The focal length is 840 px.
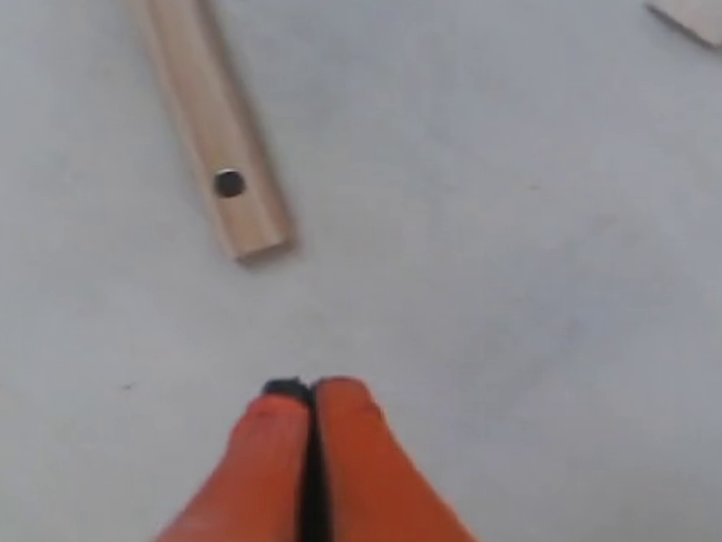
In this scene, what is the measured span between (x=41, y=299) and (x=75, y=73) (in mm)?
62

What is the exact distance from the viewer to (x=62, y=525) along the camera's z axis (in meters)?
0.234

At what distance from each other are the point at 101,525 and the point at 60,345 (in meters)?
0.051

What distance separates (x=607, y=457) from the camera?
0.213 m

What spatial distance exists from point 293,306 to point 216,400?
3.3 cm

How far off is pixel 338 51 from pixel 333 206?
39 mm

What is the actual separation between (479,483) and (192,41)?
0.133 meters

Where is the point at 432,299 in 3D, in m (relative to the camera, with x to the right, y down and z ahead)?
(0.018, 0.007, 0.213)

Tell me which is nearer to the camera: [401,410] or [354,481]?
[354,481]

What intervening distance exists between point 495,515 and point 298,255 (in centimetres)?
8.2

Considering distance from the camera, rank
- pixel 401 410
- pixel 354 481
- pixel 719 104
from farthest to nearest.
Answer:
pixel 401 410 > pixel 719 104 > pixel 354 481

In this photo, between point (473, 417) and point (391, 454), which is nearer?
point (391, 454)

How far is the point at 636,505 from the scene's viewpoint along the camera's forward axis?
21.4 cm

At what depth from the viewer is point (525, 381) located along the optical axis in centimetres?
21.3

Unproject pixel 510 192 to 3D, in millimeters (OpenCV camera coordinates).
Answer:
(37, -19, 206)

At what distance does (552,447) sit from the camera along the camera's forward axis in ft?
0.704

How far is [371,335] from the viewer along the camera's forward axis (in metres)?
0.216

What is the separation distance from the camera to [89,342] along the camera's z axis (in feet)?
0.739

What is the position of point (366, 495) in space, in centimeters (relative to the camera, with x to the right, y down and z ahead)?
(0.0, 2.3, 8.7)

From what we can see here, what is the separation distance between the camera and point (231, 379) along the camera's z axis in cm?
22.2

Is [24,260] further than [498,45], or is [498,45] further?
[24,260]

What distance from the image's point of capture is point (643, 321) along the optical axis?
0.680 ft

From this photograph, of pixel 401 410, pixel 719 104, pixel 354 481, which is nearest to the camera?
pixel 354 481
